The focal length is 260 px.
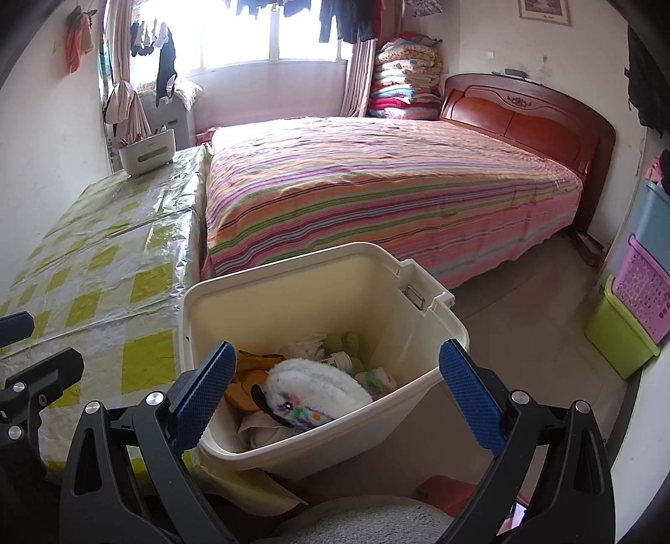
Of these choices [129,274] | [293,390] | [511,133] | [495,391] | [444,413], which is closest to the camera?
[495,391]

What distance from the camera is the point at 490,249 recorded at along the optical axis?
733 millimetres

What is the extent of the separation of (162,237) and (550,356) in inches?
44.83

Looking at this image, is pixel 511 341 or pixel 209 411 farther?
pixel 511 341

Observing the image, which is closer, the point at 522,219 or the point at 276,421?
the point at 276,421

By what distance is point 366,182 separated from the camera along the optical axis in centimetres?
45.7

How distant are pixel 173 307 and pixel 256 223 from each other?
0.686ft

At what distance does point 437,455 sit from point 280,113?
9.737 ft

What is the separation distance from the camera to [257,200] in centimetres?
38.7

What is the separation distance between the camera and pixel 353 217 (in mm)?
462

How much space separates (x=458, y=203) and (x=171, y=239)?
0.601 meters

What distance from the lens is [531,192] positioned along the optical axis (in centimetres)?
70.4

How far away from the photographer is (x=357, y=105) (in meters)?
2.368

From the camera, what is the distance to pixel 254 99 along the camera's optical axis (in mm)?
2115

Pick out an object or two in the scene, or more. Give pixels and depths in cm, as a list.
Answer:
- white plush toy (314, 384): 18.4 cm
- cream plastic trash bin (423, 334): 22.9 cm
- striped bed (377, 188): 45.9 cm

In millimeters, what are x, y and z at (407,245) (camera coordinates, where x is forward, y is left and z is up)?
(554, -156, 64)

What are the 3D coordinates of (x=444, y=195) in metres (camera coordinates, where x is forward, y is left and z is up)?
(0.532, -0.245, 0.180)

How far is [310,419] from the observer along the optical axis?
18.1cm
